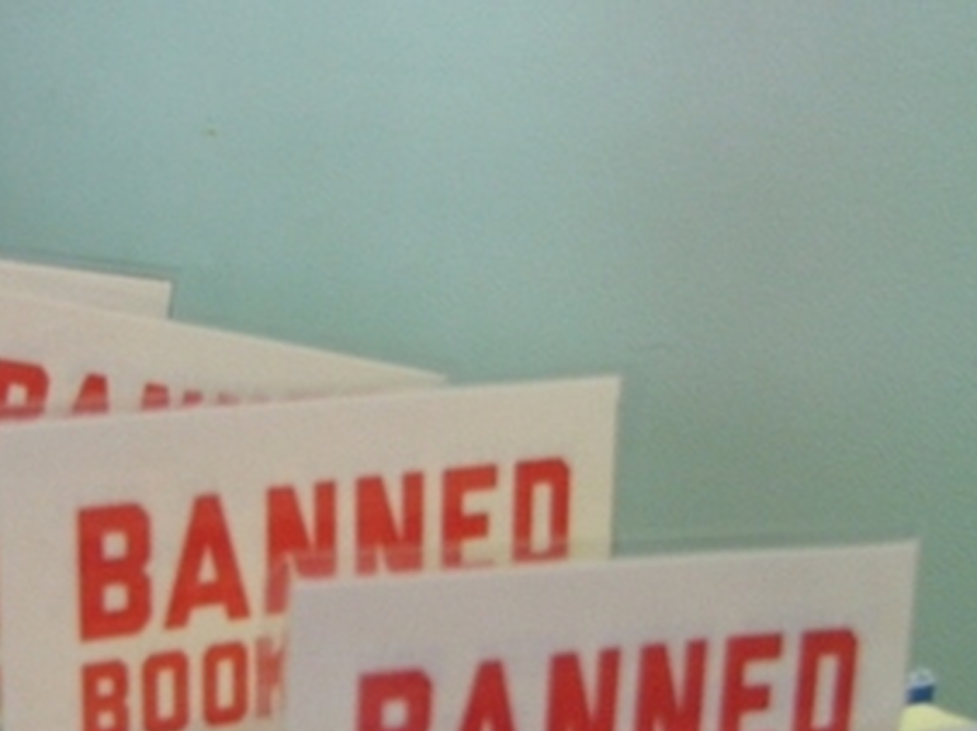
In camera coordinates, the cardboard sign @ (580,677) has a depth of 44 cm.
